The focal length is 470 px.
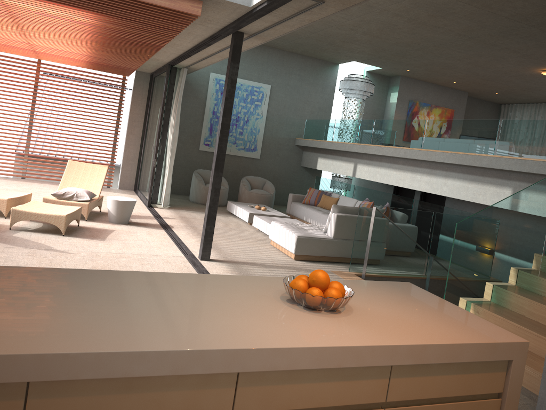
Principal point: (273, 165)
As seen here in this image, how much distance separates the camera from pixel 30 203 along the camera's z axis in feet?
21.8

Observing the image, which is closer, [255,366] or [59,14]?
[255,366]

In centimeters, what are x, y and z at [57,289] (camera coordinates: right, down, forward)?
(-81, 47, 177)

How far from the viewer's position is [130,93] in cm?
1963

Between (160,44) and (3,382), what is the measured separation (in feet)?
19.5

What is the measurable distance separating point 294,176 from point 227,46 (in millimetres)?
7006

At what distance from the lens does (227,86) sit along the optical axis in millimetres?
5960

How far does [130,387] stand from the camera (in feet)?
4.59

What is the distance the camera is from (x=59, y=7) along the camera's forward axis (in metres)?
5.35

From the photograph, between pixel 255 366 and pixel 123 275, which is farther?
pixel 123 275

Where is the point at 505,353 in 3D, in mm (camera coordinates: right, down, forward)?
(973, 784, 1969)

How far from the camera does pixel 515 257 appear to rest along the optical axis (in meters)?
4.93

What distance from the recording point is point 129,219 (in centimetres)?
772

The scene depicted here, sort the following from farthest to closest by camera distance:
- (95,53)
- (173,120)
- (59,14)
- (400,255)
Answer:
(173,120) > (95,53) > (400,255) > (59,14)

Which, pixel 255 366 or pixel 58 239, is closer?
pixel 255 366

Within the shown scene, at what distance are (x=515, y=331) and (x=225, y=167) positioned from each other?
932cm

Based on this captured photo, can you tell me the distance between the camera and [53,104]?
16480 millimetres

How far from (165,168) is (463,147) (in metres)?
5.99

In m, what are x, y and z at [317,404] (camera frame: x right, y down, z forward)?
(0.16, 0.84, 1.66)

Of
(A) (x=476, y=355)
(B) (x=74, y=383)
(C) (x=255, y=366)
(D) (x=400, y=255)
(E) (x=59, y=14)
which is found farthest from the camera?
(D) (x=400, y=255)

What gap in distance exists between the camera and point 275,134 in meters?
13.2

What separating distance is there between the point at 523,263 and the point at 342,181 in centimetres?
897

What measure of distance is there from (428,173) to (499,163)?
6.01 feet
